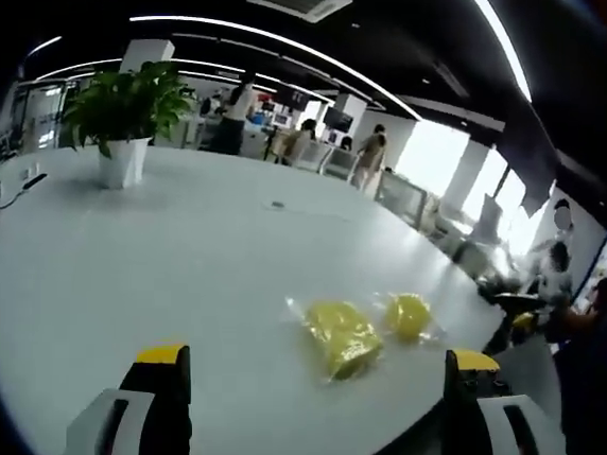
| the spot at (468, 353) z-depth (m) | 0.078 |
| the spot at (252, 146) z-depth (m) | 2.962 |
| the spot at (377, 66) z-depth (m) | 3.070 |
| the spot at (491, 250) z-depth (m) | 0.826 |
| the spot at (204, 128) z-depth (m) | 2.656 |
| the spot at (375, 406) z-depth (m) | 0.197 |
